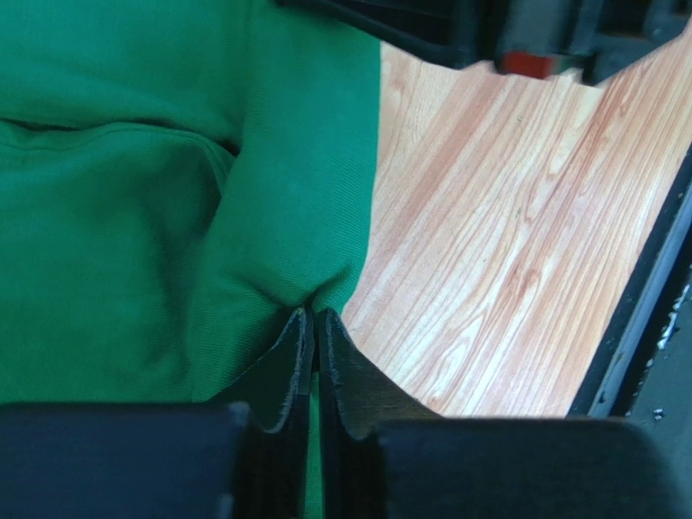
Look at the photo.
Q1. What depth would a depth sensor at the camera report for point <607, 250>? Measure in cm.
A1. 24.0 cm

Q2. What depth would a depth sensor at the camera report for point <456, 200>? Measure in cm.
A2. 19.8 cm

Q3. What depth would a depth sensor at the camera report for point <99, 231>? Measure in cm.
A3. 14.0 cm

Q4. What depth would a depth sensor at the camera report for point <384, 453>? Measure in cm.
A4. 3.2 cm

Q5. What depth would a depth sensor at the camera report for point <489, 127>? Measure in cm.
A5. 20.5 cm

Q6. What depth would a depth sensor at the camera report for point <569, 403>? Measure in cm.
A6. 23.0 cm

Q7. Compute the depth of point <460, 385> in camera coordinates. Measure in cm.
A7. 20.0 cm

